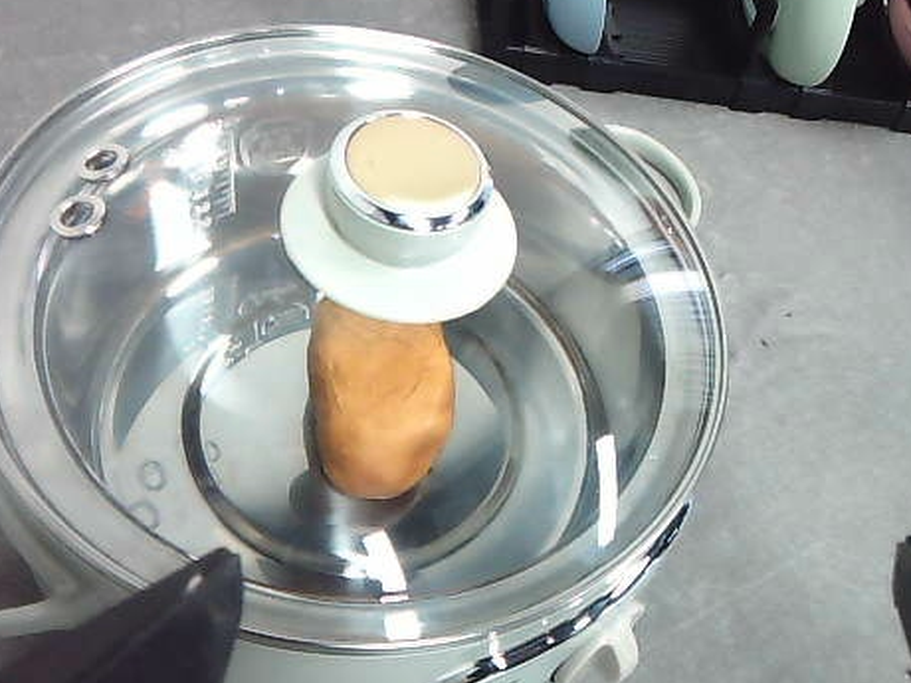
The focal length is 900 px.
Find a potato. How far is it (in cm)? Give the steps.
Pixel: (381, 394)
Endpoints: (309, 399), (454, 399)
Apparent size = 454 − 309 = 145 px
True size ≈ 5.3 cm
Distance = focal length × true size ÷ apparent size = 900 × 5.3 ÷ 145 = 32.9 cm
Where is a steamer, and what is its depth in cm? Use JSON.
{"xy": [321, 412], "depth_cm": 32.8}
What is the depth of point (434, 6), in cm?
61.1
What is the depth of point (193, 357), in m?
0.371
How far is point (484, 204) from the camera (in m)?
0.265
